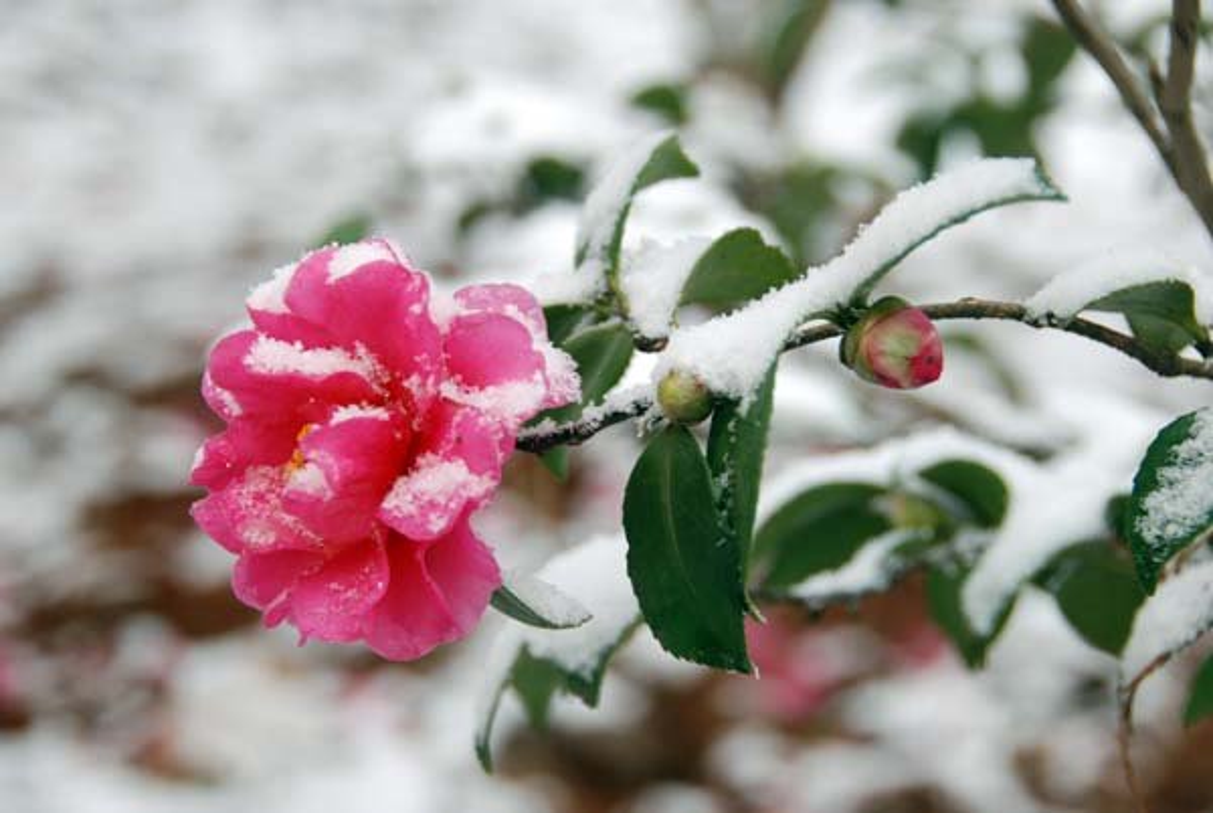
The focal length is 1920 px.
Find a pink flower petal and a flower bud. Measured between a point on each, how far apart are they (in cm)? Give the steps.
Pink flower petal: pixel (290, 377), depth ≈ 37.3 cm
Flower bud: pixel (894, 346), depth ≈ 36.8 cm
Gap in the image plane ≈ 11.7 cm
Depth gap = 37.3 - 36.8 = 0.5 cm
Straight-line distance = sqrt(gap in the image plane^2 + depth gap^2) = sqrt(11.7^2 + 0.5^2) = 11.7 cm
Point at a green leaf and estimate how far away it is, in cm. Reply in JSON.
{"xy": [684, 555], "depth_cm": 37.8}
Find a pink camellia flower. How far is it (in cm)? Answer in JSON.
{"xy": [368, 443], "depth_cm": 35.8}
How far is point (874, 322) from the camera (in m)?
0.374
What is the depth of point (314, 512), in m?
0.356
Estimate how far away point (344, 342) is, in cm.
37.4
